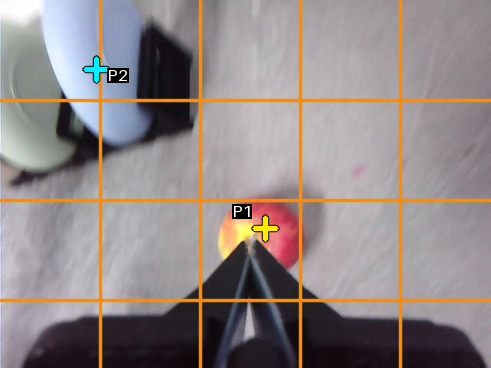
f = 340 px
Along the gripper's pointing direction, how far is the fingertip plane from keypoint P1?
Approximately 139 mm.
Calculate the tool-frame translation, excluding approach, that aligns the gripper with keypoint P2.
The offset is 142 mm left and 54 mm up.
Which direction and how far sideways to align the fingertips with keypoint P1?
12 mm right.
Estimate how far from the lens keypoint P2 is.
Roughly 320 mm from the viewpoint.
